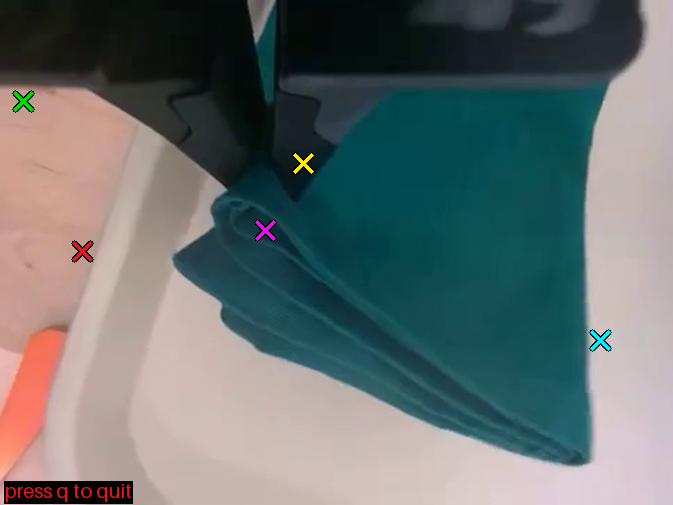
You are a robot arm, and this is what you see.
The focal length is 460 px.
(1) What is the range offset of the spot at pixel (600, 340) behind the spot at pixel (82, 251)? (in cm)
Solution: 3.1 cm
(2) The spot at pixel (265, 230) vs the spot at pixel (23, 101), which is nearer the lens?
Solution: the spot at pixel (265, 230)
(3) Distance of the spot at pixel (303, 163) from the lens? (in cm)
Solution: 8.0 cm
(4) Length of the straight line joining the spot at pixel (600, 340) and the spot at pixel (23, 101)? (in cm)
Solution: 24.4 cm
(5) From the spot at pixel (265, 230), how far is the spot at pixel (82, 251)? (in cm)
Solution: 9.9 cm
